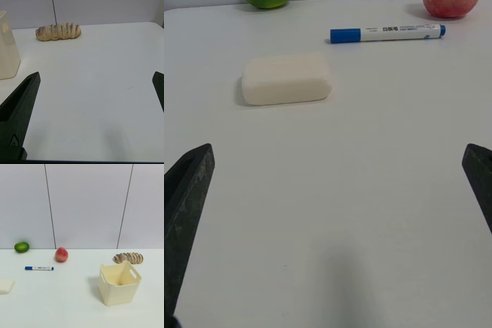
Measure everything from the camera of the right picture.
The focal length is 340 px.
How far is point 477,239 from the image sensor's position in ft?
0.69

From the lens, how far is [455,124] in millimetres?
298

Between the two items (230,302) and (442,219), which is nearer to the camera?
(230,302)

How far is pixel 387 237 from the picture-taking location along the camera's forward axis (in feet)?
0.69

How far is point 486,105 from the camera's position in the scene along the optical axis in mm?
320

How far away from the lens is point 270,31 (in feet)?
1.58

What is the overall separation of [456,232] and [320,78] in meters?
0.18

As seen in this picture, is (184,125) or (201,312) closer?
(201,312)

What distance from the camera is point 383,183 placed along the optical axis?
0.808 ft

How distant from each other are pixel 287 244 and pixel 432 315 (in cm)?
8.9

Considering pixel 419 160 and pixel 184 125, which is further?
pixel 184 125

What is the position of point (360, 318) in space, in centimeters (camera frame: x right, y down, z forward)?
(1.6, 7.8, 17.5)

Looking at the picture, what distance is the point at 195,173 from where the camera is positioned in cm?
10.3

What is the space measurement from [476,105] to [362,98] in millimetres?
104

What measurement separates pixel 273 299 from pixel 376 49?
1.080ft

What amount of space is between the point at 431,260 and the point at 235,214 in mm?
127

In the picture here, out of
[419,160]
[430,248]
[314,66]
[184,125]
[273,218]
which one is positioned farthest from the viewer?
[314,66]

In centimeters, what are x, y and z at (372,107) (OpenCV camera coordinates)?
(4.1, -5.3, 32.2)

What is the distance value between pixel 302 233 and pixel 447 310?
0.09 m

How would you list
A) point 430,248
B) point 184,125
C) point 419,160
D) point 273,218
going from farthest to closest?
point 184,125
point 419,160
point 273,218
point 430,248

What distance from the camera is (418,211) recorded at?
22.7cm

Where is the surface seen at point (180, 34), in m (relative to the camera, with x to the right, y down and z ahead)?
(-0.215, -0.189, 0.484)

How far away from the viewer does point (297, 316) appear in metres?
0.18
